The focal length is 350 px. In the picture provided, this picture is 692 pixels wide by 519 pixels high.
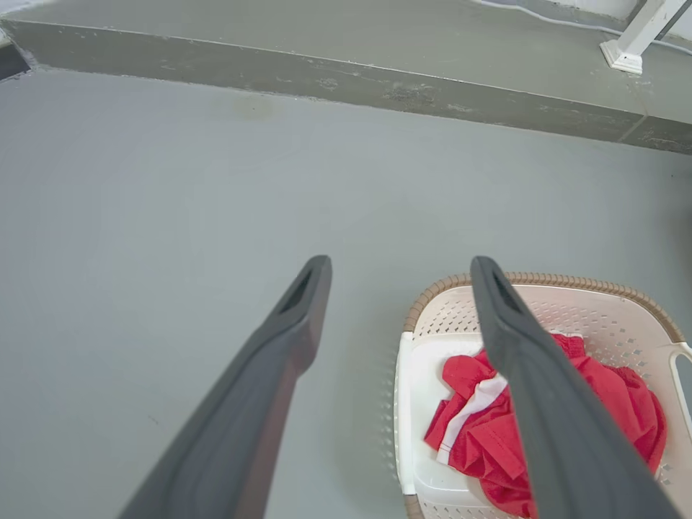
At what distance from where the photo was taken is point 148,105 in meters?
0.541

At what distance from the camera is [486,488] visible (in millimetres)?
346

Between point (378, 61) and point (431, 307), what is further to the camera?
point (378, 61)

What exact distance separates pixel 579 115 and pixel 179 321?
688mm

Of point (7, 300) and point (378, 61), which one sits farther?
point (378, 61)

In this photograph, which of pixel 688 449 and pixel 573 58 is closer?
pixel 688 449

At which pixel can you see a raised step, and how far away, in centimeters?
(332, 75), 53.3 centimeters

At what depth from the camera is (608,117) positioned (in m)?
0.557

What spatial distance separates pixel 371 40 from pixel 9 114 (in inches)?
20.85

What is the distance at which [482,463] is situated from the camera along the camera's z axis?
0.348 m

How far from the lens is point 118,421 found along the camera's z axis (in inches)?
14.81

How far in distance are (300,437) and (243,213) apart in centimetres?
28.0

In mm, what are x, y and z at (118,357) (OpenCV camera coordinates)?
(-239, 103, 399)

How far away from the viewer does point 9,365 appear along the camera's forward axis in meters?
0.387

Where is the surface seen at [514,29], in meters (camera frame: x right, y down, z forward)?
(0.312, -0.431, 0.607)

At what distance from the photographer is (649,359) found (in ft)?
1.072

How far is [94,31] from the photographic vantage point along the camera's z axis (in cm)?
49.8

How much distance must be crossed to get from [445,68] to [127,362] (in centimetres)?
58.0
